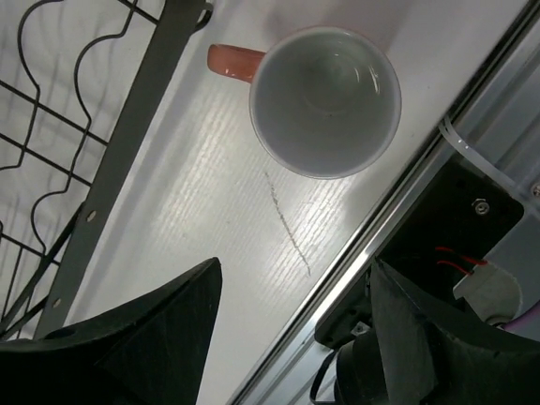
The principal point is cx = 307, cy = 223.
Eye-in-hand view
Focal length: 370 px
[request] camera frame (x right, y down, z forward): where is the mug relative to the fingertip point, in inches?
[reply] (0.7, -4.0, 3.9)
